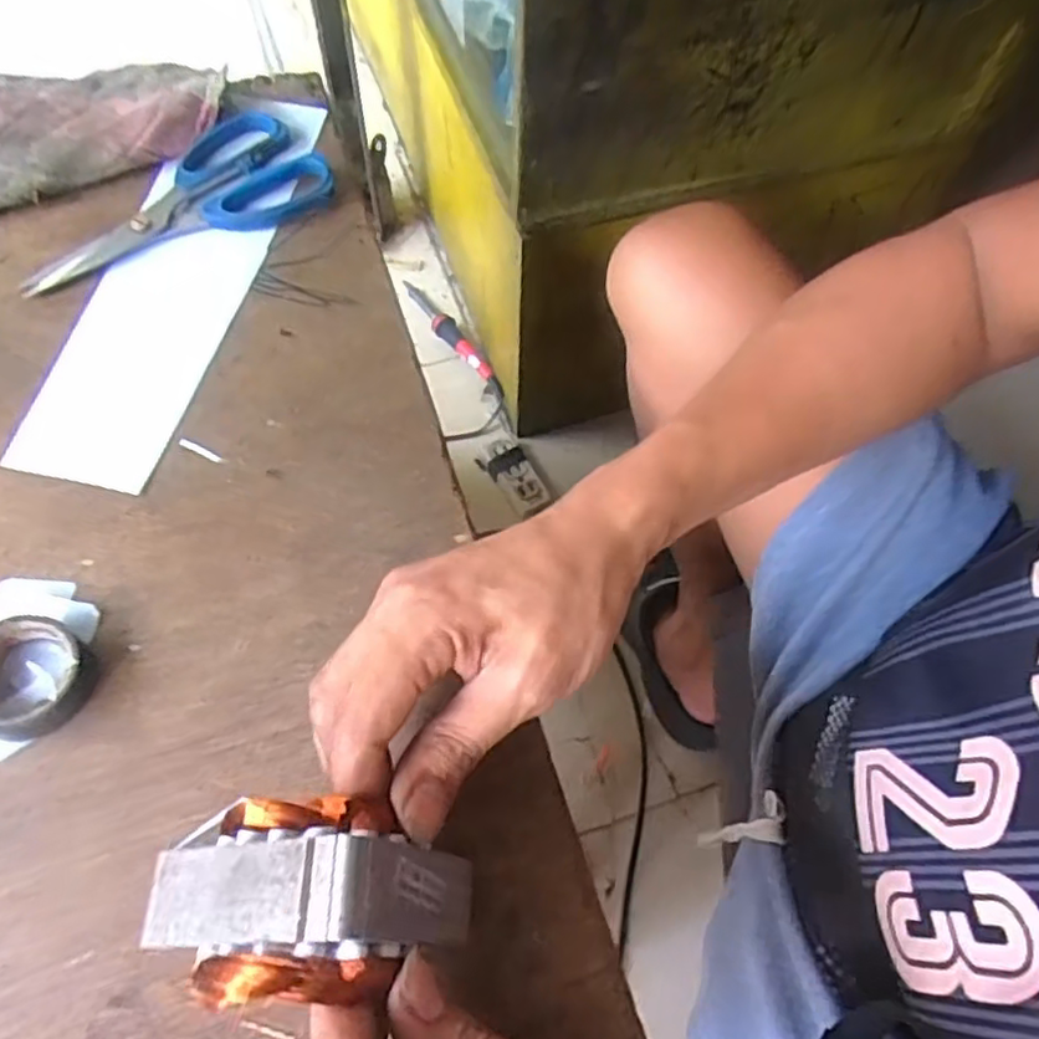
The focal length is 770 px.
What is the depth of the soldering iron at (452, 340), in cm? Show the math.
Opposite edges: (403, 285), (497, 379)
True size across the view ≈ 17.5 cm
Size in pixels = sqrt((497 - 403)^2 + (379 - 285)^2) = 133 px
Distance from the camera = focal length * true size / size in pixels = 770 * 17.5 / 133 = 101.3 cm
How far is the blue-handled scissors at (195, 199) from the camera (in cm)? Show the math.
Opposite edges: (22, 286), (332, 193)
True size across the view ≈ 18.4 cm
Size in pixels = sqrt((332 - 22)^2 + (286 - 193)^2) = 324 px
Distance from the camera = focal length * true size / size in pixels = 770 * 18.4 / 324 = 43.7 cm
